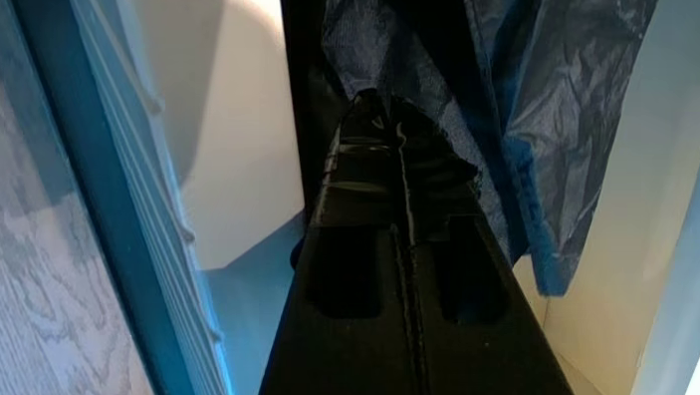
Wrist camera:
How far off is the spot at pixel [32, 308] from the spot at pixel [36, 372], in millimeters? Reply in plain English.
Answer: The distance separating the spot at pixel [36, 372] and the spot at pixel [32, 308] is roughly 80 millimeters.
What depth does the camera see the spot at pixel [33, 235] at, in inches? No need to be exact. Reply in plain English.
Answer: Measured from the camera, the spot at pixel [33, 235] is 21 inches away.
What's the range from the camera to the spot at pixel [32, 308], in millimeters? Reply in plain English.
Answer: The spot at pixel [32, 308] is at a depth of 569 millimeters.
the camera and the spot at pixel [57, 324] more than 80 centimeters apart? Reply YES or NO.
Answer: NO
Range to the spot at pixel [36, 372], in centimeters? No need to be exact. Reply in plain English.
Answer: Seen from the camera, the spot at pixel [36, 372] lies at a depth of 61 centimeters.
